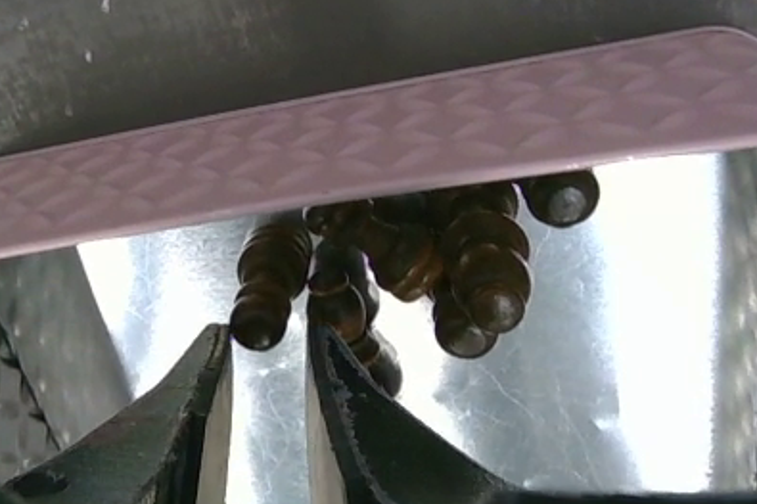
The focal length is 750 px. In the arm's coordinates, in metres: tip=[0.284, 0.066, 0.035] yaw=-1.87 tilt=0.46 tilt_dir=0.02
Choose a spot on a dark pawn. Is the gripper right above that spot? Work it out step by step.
Dark pawn: pixel (564, 200)
Where the gripper would land: (270, 338)
Offset right in the picture ≈ 0.049 m
Offset up in the picture ≈ 0.036 m
Picture right, in the arm's axes = (cos(yaw), sin(yaw)) = (cos(-1.87), sin(-1.87)) = (-0.295, -0.956)
Picture up, in the arm's axes = (-sin(yaw), cos(yaw)) = (0.956, -0.295)
Move = offset right × picture right + offset up × picture up = 0.049 × (-0.295, -0.956) + 0.036 × (0.956, -0.295) = (0.020, -0.057) m
New position = tip + move = (0.284, 0.066) + (0.020, -0.057) = (0.304, 0.009) m
Distance to move = √(0.020² + (-0.057)²) = 0.060 m
Lined up (within 0.02 m)? 0.060 ≥ 0.02, so no
